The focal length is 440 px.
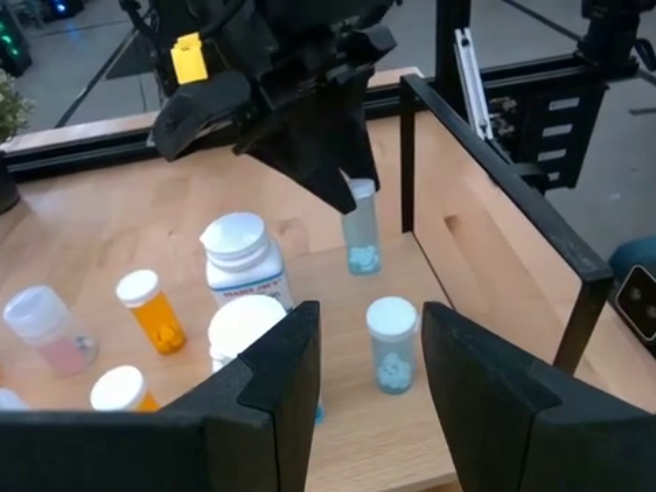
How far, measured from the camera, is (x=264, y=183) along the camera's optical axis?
557 millimetres

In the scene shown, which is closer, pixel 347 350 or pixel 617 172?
pixel 347 350

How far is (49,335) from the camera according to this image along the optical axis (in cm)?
28.4

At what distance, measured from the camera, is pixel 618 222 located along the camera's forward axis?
1.776 metres

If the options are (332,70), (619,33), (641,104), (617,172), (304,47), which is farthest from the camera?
(641,104)

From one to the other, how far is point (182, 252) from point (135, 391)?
0.882 feet

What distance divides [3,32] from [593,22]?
4.926 meters

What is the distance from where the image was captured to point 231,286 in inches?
10.76

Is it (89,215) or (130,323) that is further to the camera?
(89,215)

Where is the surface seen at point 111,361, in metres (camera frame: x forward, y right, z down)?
(0.314, -0.155, 0.083)

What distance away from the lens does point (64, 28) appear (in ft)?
16.056

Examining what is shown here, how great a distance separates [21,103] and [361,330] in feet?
1.692

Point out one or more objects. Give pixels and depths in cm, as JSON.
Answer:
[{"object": "blue bottle", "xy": [392, 343], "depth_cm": 23.3}]

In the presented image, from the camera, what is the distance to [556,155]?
718mm

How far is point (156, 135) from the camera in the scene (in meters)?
0.229

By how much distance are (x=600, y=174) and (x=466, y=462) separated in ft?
7.721

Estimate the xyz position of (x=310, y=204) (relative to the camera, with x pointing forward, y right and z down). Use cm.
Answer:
(51.0, -2.0, -4.8)

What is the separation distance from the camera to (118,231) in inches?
20.36
